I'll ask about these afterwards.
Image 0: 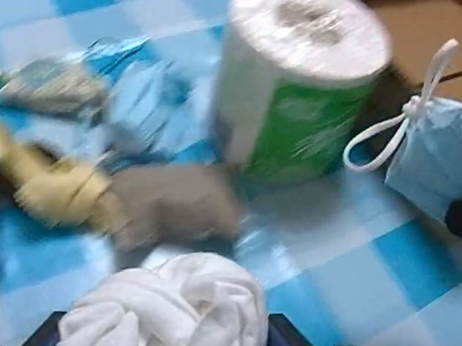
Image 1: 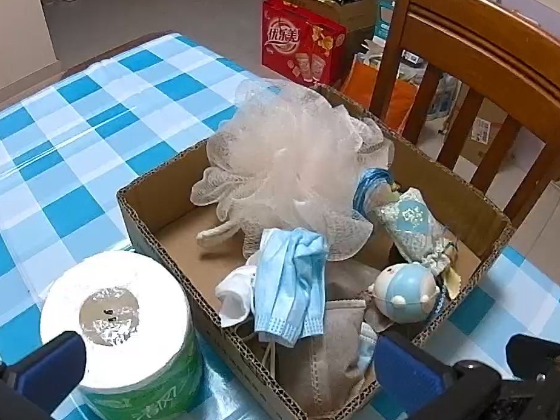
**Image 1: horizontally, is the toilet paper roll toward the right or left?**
left

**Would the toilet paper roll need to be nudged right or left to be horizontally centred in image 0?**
left

